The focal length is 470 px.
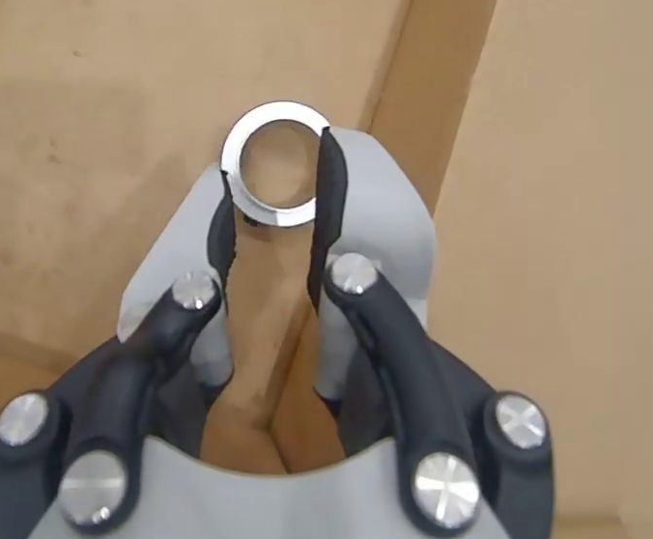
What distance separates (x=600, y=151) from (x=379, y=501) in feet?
0.613

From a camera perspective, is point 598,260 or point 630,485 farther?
point 630,485

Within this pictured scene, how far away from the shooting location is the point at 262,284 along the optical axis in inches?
7.79

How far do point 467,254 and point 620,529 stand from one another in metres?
0.187

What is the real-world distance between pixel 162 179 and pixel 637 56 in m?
0.220

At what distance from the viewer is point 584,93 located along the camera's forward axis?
0.184m

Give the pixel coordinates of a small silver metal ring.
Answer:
[280, 111]

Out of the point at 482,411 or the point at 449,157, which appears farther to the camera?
the point at 449,157

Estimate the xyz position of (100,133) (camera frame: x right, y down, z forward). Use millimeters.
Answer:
(-89, -52, 169)

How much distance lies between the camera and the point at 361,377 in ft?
0.292

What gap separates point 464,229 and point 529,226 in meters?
0.034

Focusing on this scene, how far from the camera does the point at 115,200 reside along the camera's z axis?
174 mm

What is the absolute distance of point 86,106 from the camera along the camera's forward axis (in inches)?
6.52

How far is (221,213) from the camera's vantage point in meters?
0.108

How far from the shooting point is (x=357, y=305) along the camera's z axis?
86mm

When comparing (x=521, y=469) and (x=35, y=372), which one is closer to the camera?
(x=521, y=469)

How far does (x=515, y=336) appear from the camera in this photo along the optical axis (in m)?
0.175

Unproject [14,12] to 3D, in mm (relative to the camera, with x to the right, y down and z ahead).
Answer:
(-122, -98, 152)
